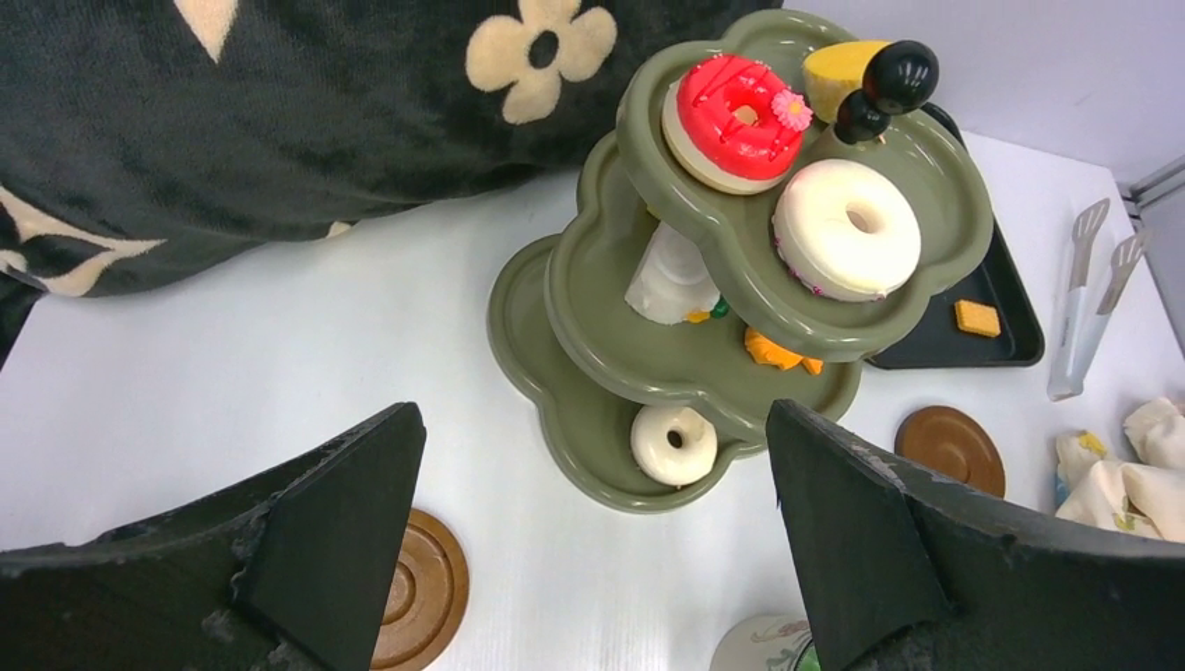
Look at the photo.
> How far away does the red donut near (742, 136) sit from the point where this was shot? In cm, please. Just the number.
26.5
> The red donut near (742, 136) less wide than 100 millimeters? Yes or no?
Yes.
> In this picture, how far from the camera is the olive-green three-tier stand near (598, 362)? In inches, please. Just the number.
13.6
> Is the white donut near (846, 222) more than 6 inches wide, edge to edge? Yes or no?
No.
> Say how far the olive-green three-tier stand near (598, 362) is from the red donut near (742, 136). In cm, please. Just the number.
14.5
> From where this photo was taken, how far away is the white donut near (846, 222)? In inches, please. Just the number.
10.2
